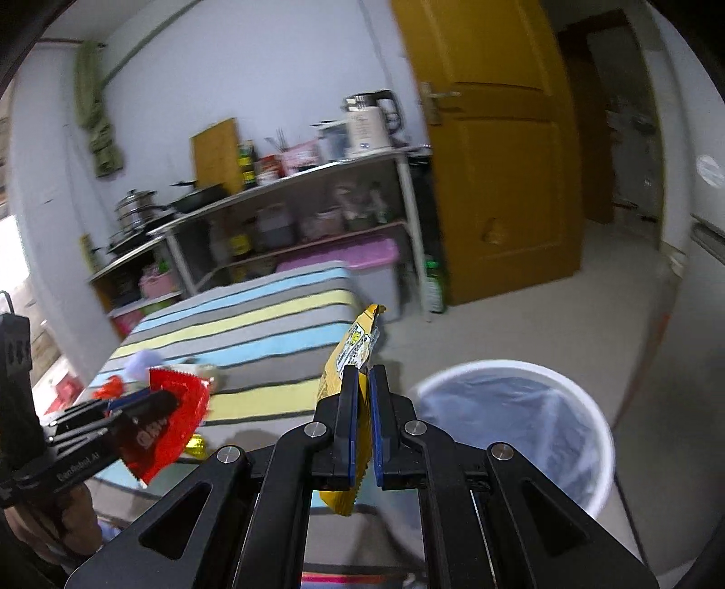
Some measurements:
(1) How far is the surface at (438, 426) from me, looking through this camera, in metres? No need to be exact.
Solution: Roughly 0.3 metres
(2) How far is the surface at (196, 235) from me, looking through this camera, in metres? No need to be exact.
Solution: Roughly 1.2 metres
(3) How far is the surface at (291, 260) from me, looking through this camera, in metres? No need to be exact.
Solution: Roughly 1.3 metres
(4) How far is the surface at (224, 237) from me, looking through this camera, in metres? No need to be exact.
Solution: Roughly 1.3 metres
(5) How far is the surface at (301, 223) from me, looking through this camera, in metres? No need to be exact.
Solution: Roughly 1.3 metres
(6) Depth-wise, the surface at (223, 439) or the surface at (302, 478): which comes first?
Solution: The surface at (302, 478)
